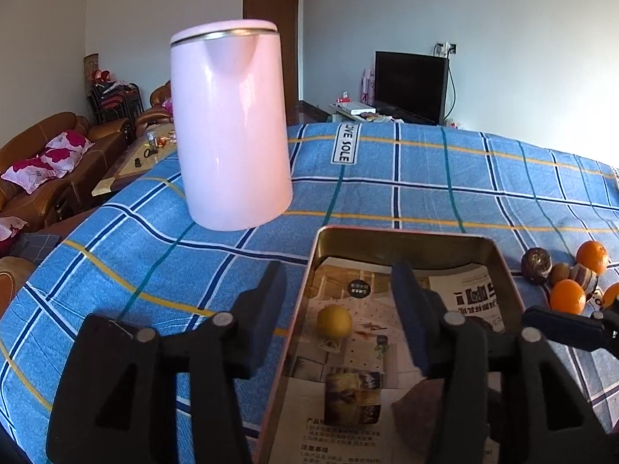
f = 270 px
How far should the jaws open to grab the yellow-green round fruit near x=334, y=322?
Answer:
0.9 inches
Order the dark small fruit near x=537, y=258 and the yellow-green round fruit near x=334, y=322 by distance to the camera: which is closest?
Answer:
The yellow-green round fruit
